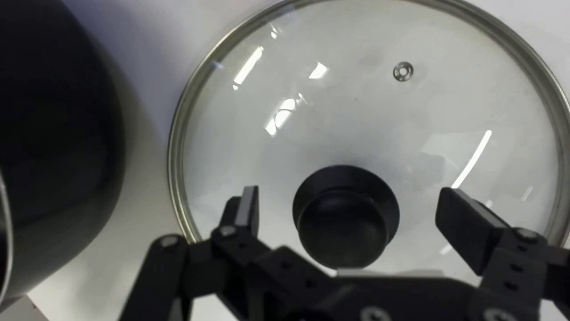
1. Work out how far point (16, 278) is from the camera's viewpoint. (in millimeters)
Approximately 170 mm.
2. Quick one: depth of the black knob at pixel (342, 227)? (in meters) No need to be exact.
It's 0.17 m away.
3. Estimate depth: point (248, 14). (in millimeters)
200 mm from the camera.
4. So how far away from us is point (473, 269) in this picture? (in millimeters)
Roughly 133 mm from the viewpoint.
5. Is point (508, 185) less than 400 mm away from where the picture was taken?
yes
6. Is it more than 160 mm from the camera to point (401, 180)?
yes
